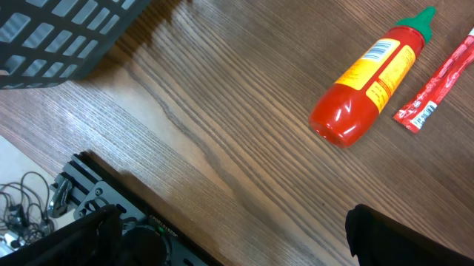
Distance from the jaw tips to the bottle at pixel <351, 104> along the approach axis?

16.7cm ahead.

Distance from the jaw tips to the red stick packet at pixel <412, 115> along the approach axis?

19.9cm ahead.

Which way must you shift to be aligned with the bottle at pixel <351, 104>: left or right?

Going by the photo, right.

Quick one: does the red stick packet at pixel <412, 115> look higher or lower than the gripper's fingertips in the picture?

The red stick packet at pixel <412, 115> is higher in the picture.

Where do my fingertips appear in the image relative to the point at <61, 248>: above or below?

In the image, the fingertips are above the point at <61, 248>.

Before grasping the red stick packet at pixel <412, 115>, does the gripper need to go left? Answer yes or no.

no

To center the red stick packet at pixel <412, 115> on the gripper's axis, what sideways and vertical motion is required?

Shift 21.2cm to the right and 3.5cm down.

